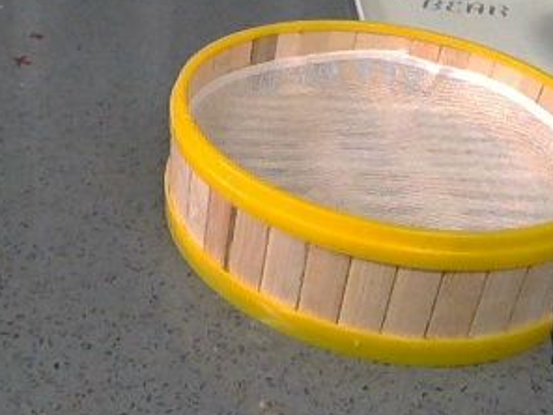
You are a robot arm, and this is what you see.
distance the basket at pixel <397, 193> and pixel <86, 126>
Answer:
19.5 cm
What's the length of the vector from pixel <354, 264> to pixel <228, 182>?
Answer:
My estimate is 6.0 cm.
Length of the straight line joining pixel <434, 275> and pixel <352, 406>?
Answer:
Straight line: 6.0 cm.
Which object lies further away from the lens, pixel <320, 285> or the basket at pixel <397, 193>?
Answer:
The basket at pixel <397, 193>, I'd say.
Need depth of pixel <434, 275> from the camera.
Answer:
Looks like 30.1 cm.
